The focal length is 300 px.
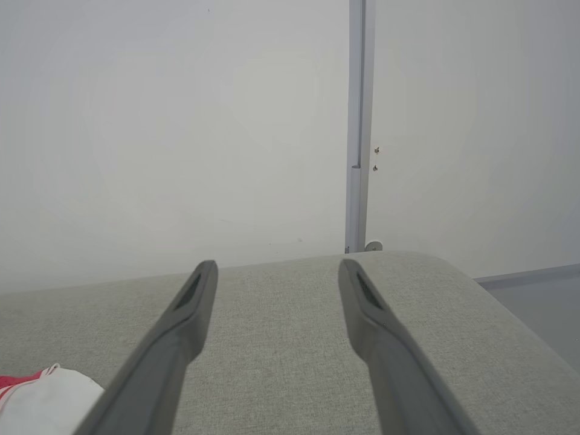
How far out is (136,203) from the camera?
55.4 cm

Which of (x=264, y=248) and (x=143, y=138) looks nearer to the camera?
(x=143, y=138)

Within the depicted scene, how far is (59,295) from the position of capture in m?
0.44

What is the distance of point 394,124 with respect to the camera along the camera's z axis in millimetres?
657

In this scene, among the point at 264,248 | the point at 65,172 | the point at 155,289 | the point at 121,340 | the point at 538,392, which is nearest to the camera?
the point at 538,392

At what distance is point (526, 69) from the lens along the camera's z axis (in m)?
0.66

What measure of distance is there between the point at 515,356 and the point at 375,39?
1.830ft

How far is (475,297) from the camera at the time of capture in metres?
0.41

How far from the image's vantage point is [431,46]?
60.7 cm

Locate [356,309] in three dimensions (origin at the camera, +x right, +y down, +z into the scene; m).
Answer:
(0.019, 0.026, 0.087)

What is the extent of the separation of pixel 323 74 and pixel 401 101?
20.2cm

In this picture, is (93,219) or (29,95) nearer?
(29,95)

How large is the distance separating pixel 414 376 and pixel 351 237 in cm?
69.0

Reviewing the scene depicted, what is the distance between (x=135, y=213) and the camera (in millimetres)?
560

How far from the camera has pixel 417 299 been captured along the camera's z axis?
0.40 m

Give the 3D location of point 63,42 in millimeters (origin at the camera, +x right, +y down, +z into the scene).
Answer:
(-353, -274, 435)

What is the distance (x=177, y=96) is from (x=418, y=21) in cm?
47.9
